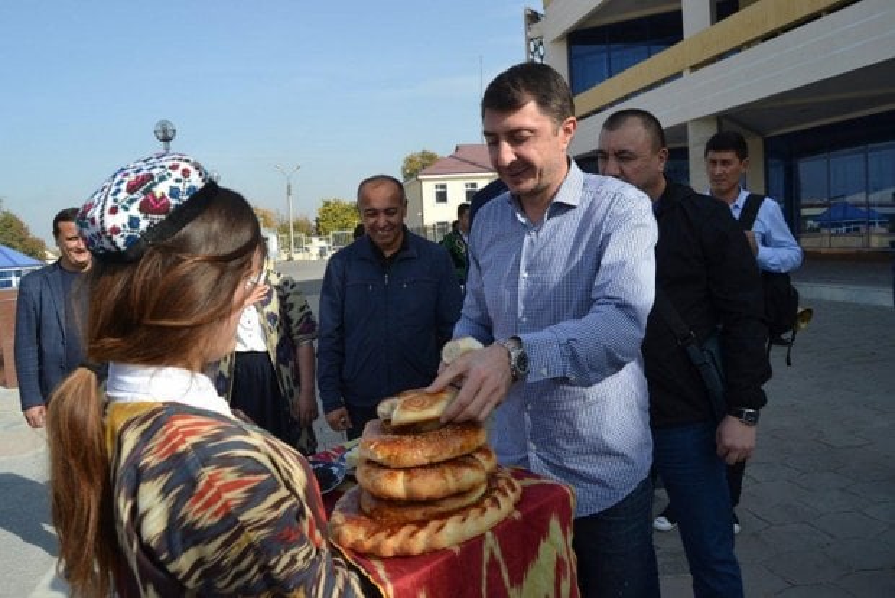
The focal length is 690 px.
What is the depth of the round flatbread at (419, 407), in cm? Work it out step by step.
Endpoints: (392, 409), (452, 400)
Physical span ≈ 13.5 cm
Span in the image = √((452 - 392)² + (409 - 400)²) = 61 px
Distance = focal length · physical span / span in the image = 690 · 13.5 / 61 = 152.7 cm
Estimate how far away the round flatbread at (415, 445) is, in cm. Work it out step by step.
Endpoints: (357, 452), (487, 437)
Physical span ≈ 28.7 cm
Span in the image = √((487 - 357)² + (452 - 437)²) = 131 px
Distance = focal length · physical span / span in the image = 690 · 28.7 / 131 = 151.2 cm
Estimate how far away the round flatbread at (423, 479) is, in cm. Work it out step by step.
Endpoints: (355, 478), (491, 472)
Physical span ≈ 29.6 cm
Span in the image = √((491 - 355)² + (478 - 472)²) = 136 px
Distance = focal length · physical span / span in the image = 690 · 29.6 / 136 = 150.2 cm
